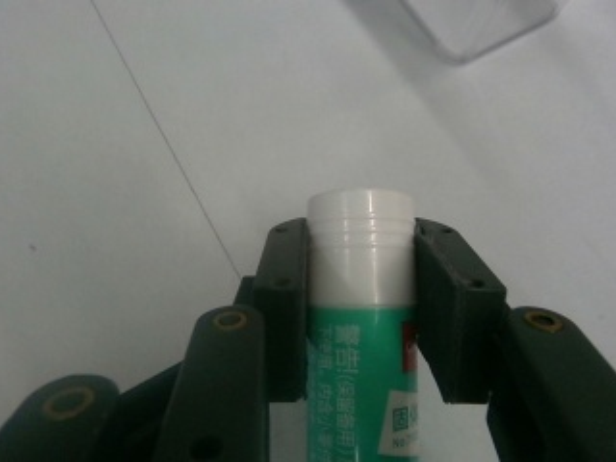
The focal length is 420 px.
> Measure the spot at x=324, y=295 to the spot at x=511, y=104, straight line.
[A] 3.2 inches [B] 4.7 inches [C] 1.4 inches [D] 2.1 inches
B
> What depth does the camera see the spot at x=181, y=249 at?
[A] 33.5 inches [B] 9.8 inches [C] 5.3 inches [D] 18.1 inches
C
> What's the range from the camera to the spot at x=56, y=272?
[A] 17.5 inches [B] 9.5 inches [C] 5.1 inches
C
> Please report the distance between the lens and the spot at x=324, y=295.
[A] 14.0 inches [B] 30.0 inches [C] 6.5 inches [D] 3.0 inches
D
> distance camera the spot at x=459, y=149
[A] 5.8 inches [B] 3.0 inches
A
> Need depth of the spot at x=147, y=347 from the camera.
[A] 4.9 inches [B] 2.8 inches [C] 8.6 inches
A
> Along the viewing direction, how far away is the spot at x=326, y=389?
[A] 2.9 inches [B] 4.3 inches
A
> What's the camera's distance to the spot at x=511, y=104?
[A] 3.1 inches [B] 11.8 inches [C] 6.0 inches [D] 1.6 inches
C
